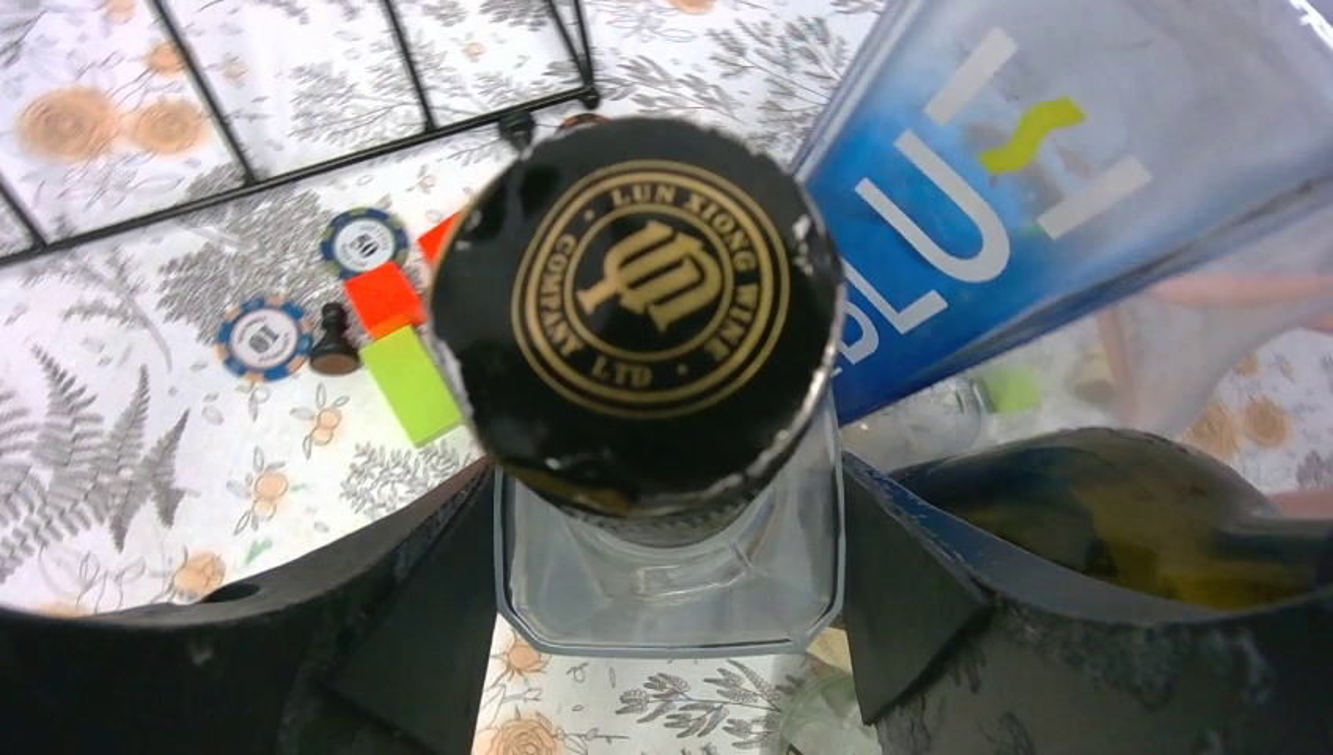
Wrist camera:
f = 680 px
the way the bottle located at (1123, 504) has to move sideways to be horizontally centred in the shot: left.
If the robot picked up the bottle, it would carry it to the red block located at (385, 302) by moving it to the left in the frame.
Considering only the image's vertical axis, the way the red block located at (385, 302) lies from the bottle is up.
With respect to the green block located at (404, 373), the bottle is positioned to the right in the frame.
